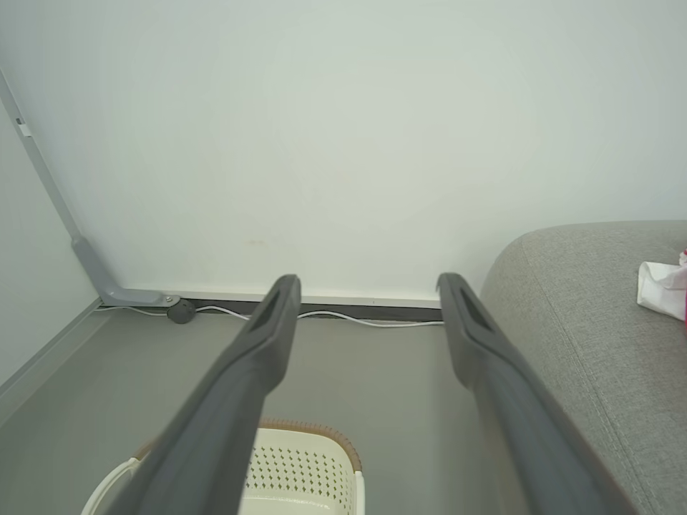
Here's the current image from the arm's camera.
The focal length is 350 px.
Seen from the camera, the seat at <586, 336> lies at a depth of 277 millimeters.
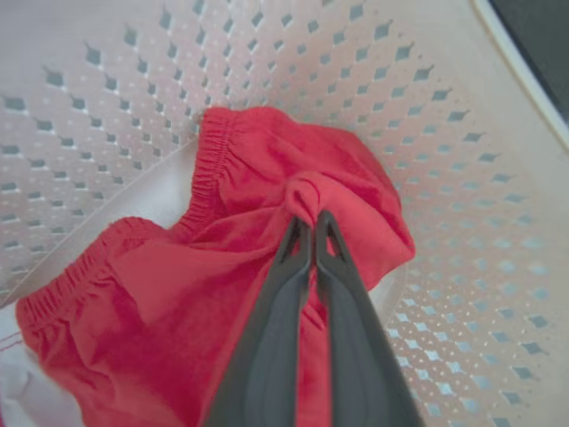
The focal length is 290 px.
Seen from the camera, the point at <485, 79> lies at a depth of 101 millimeters.
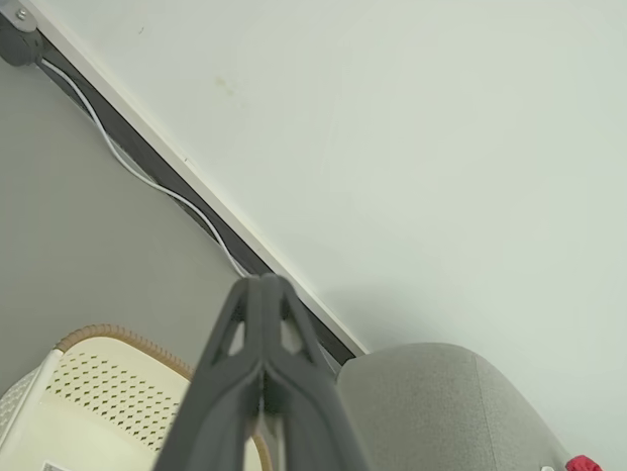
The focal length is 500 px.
Seen from the camera, the point at <139, 31> lies at a depth of 565 millimeters.
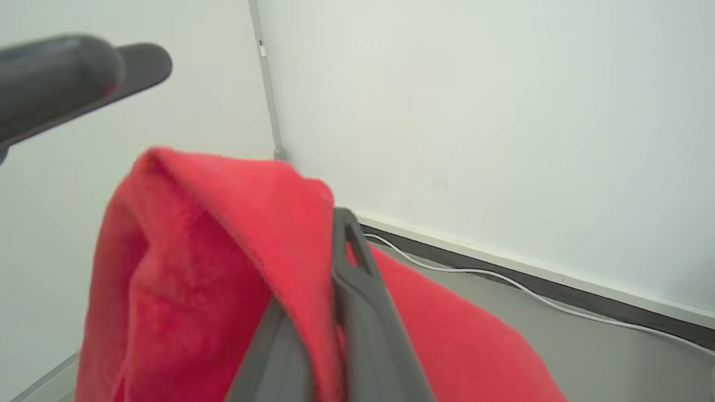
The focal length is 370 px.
Seen from the camera, the point at <648, 139> lies at a depth of 502 millimeters.
